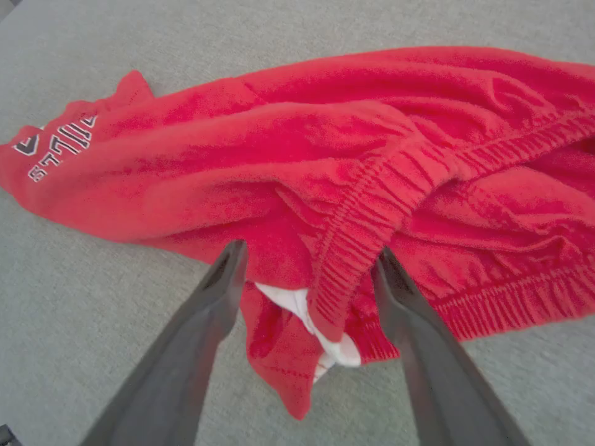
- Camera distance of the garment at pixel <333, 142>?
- The estimated depth of the garment at pixel <333, 142> from the camera is 12.1 centimetres.
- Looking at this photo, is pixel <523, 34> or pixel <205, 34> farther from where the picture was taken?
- Of the two, pixel <523, 34> and pixel <205, 34>, the farther is pixel <205, 34>.
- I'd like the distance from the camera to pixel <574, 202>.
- The z-distance from the camera to pixel <574, 202> is 11.5 centimetres.
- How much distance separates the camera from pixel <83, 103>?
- Measured from the camera, pixel <83, 103> is 21.1 centimetres away.
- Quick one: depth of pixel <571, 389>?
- Pixel <571, 389> lies at roughly 11.1 centimetres from the camera.
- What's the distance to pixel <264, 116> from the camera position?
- The camera is separated from pixel <264, 116> by 13.1 centimetres.
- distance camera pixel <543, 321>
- In this image, the depth of pixel <543, 321> is roughly 11.5 centimetres.
